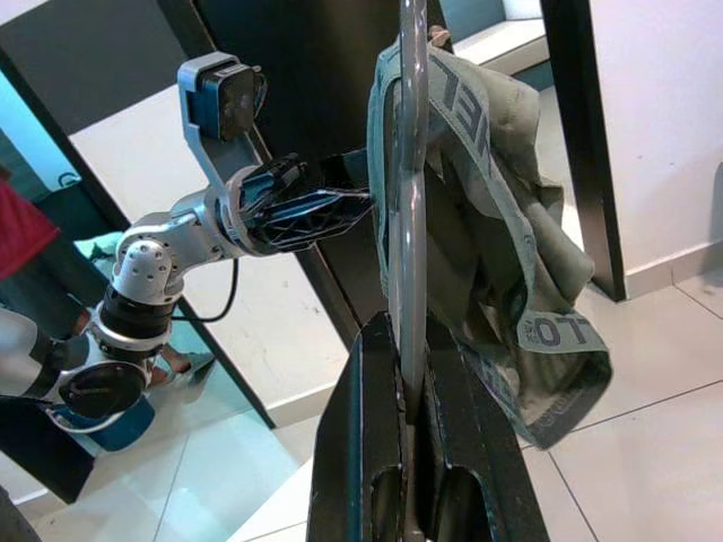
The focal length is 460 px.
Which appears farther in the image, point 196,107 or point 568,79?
point 568,79

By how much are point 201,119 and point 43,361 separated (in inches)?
9.27

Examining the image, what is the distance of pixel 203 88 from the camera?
0.281 metres

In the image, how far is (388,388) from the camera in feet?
0.237

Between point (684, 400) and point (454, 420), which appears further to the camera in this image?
point (684, 400)

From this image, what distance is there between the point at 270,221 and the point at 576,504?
3.027 ft

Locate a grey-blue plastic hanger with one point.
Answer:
(414, 171)

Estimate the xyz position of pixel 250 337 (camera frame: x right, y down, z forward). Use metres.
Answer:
(-0.251, 0.173, 1.123)

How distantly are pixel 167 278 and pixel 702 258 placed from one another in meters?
1.229

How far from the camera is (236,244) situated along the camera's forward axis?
321 mm

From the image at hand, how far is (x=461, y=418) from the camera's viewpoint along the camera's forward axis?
69 mm

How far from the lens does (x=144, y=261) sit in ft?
1.128

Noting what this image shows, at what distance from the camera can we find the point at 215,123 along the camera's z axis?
289 mm

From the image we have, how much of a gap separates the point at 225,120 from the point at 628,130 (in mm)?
1000

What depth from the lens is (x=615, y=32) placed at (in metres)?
0.932

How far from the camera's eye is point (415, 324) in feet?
0.236

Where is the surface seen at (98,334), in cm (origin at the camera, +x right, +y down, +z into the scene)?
(-20.7, 5.6, 37.5)

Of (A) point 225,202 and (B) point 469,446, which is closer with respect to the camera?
(B) point 469,446
